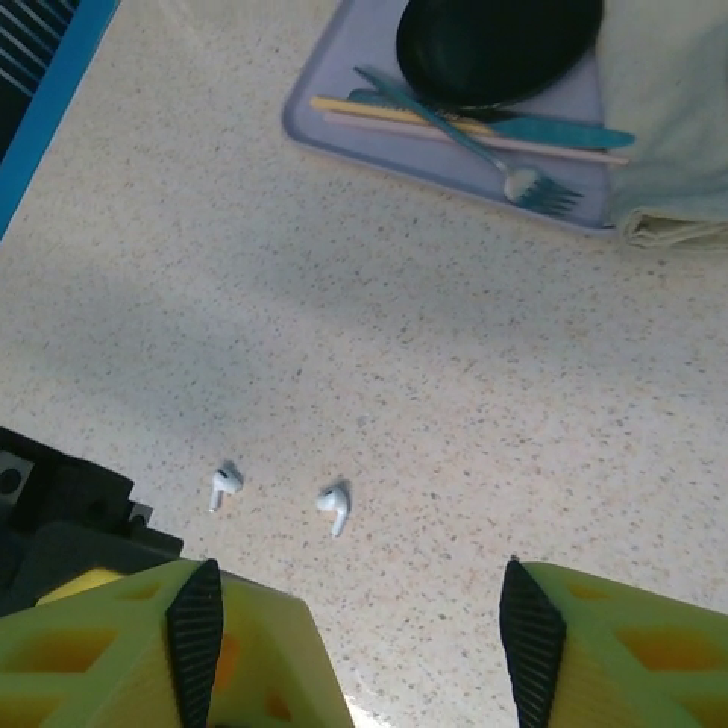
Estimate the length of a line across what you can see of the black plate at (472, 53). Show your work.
Physical span ≈ 13.7 cm
Edges: (398, 54), (583, 54)
Apparent span = 583 - 398 = 185 px
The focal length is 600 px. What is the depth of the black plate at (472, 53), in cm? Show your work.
Distance from the camera = focal length · physical span / apparent span = 600 · 13.7 / 185 = 44.4 cm
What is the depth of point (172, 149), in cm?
55.6
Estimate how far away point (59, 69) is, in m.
0.665
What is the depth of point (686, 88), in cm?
36.4
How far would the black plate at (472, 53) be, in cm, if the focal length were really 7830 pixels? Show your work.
Distance from the camera = focal length · physical span / apparent span = 7830 · 13.7 / 185 = 579.8 cm
